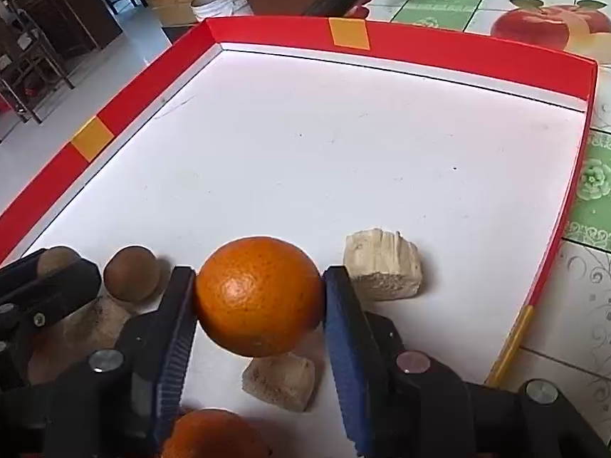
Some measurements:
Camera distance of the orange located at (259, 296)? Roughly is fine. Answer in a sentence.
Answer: Along the camera's viewing axis, the orange located at (259, 296) is 101mm out.
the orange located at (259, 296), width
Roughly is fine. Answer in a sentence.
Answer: The true width of the orange located at (259, 296) is 32mm.
